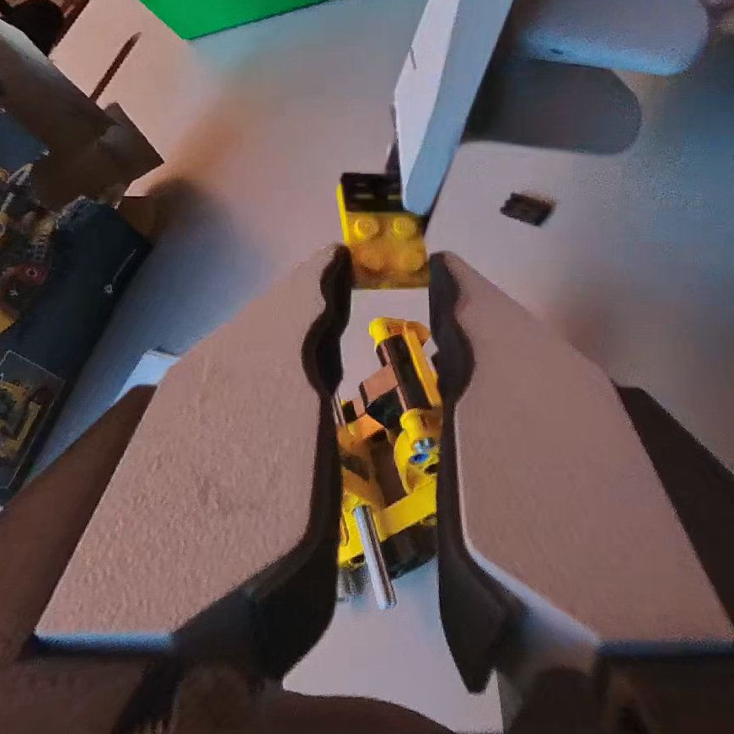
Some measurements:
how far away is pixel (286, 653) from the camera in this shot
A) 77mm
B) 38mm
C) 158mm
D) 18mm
A)

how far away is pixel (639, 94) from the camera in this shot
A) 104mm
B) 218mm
B)

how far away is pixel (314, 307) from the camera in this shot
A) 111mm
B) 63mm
A)

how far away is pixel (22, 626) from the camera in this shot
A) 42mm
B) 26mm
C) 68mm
C)

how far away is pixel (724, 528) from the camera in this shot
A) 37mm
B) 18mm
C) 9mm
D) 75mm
D)

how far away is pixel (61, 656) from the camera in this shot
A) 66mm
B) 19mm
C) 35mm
A)

